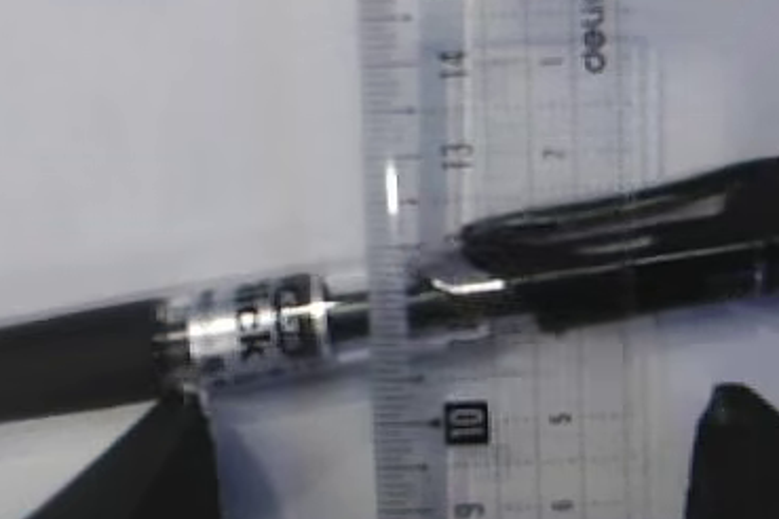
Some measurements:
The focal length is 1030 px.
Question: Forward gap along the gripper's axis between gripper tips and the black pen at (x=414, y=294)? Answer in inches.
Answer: 0.3 inches

